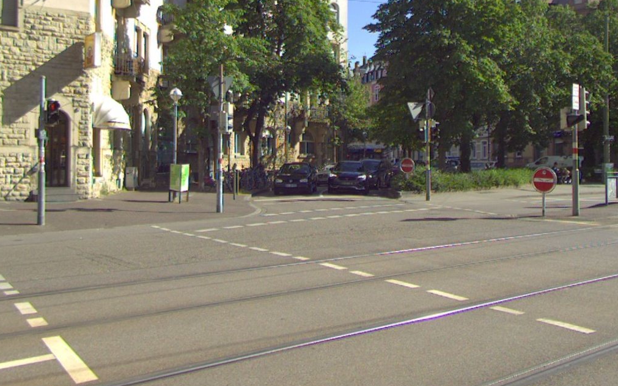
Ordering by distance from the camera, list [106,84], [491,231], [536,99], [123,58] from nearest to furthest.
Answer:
[491,231] → [106,84] → [123,58] → [536,99]

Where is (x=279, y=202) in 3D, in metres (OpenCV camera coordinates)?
(-0.97, 0.26, 18.94)

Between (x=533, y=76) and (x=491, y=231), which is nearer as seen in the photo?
(x=491, y=231)

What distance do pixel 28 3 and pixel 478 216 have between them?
1441cm

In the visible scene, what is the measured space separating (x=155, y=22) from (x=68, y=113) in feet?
42.4

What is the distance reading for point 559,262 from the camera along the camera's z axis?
334 inches

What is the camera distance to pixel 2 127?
17525mm

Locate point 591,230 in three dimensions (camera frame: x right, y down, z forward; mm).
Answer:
(5418, 666, 12083)

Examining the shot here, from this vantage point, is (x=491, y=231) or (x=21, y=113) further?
(x=21, y=113)

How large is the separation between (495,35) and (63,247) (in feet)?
84.6

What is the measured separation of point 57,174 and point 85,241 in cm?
961

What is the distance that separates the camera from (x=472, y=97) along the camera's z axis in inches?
1146

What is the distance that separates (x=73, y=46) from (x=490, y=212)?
532 inches

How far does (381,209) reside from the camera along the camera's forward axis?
642 inches

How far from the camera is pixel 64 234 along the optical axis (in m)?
11.3

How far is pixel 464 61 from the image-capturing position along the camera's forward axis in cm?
2815

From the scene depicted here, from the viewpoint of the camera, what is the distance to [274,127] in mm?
45635

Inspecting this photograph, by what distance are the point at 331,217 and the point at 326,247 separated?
4.75 metres

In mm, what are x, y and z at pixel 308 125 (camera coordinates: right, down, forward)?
(-131, -5366, 49187)

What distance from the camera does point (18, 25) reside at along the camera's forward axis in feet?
57.8

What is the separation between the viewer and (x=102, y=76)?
72.9 feet

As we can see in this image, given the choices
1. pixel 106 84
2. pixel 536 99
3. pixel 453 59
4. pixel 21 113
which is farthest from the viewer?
pixel 536 99

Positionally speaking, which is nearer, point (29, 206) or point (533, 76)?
point (29, 206)
